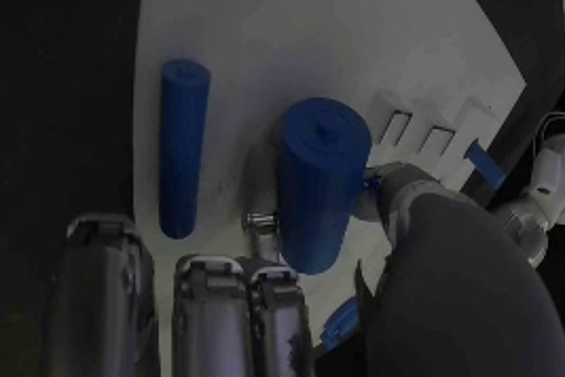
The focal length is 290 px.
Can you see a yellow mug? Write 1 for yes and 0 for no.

0

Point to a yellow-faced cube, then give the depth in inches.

Not in the image.

